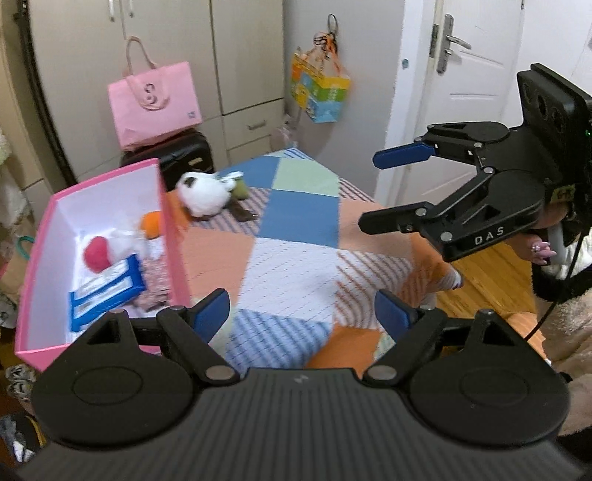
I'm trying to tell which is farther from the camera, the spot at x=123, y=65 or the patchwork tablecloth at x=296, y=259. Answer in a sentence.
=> Of the spot at x=123, y=65 and the patchwork tablecloth at x=296, y=259, the one sitting further away is the spot at x=123, y=65.
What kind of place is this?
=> It is an indoor room with cabinets, a white door and a wooden floor.
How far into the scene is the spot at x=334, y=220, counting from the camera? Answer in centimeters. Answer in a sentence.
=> The z-distance from the camera to the spot at x=334, y=220 is 43.7 cm.
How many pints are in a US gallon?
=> Eight pints
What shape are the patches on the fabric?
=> The patches are roughly square or rectangular.
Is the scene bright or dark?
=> The scene is brightly lit and easy to see.
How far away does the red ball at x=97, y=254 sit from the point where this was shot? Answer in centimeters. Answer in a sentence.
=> The range from the camera to the red ball at x=97, y=254 is 32.2 cm.
